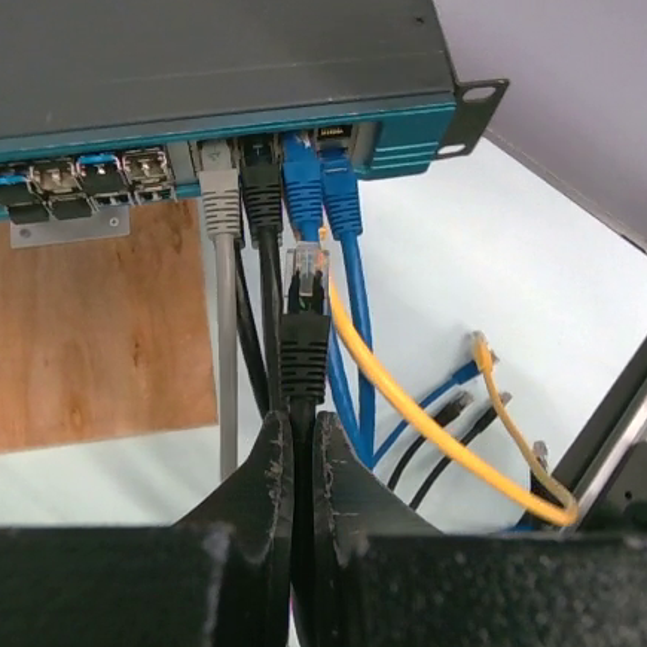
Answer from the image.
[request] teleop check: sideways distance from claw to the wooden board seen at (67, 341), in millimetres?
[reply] My estimate is 196 millimeters to the left.
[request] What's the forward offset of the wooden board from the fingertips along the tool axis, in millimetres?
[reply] 226 millimeters in the pointing direction.
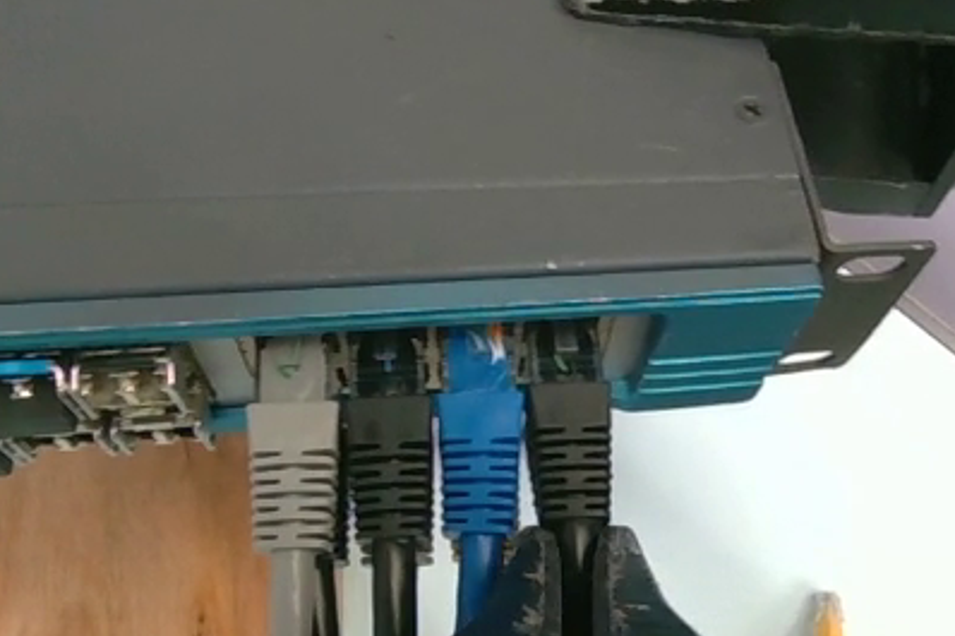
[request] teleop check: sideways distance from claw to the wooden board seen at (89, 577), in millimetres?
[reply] My estimate is 217 millimeters to the left.
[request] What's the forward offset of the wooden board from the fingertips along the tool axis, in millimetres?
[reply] 132 millimeters in the pointing direction.
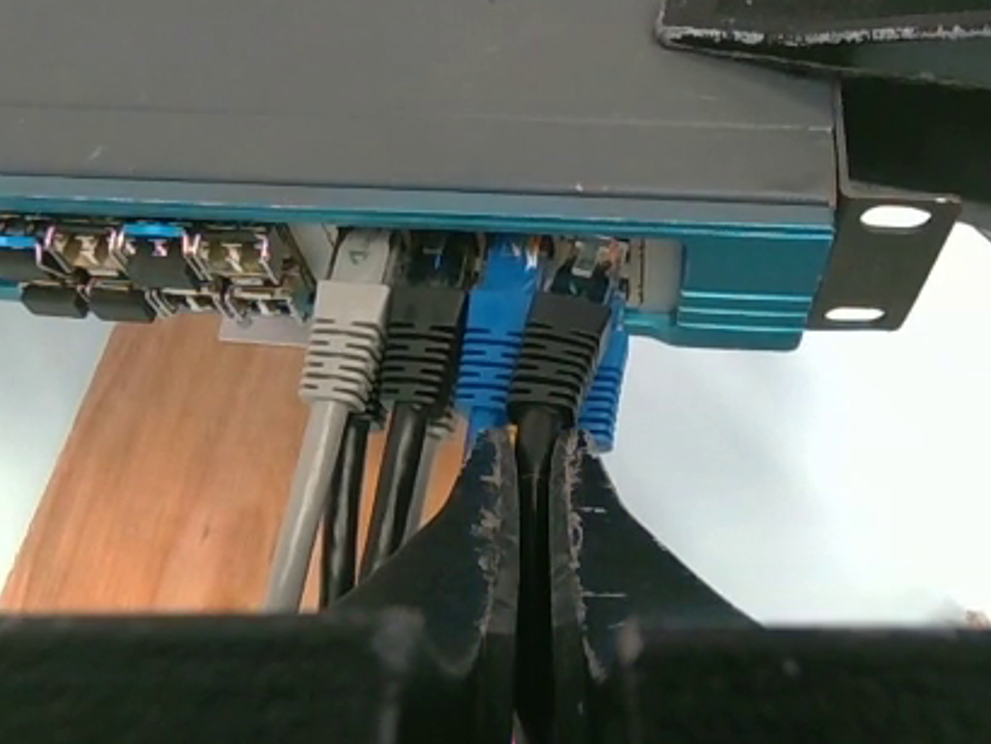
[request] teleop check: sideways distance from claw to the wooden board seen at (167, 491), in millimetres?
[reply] My estimate is 188 millimeters to the left.
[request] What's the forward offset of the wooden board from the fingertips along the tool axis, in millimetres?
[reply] 160 millimeters in the pointing direction.
